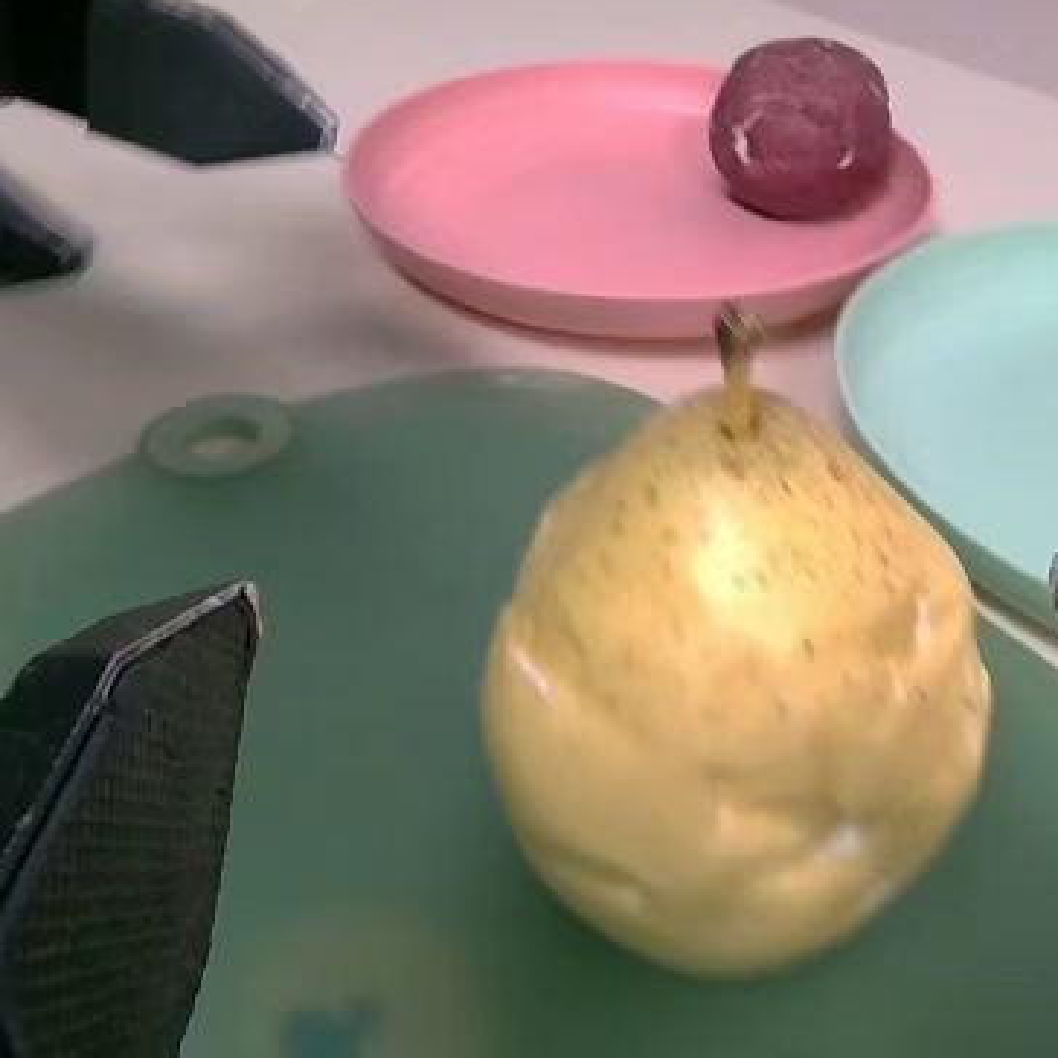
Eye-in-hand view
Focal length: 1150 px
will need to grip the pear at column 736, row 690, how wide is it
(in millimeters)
74 mm
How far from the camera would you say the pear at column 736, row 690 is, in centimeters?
13.8 cm
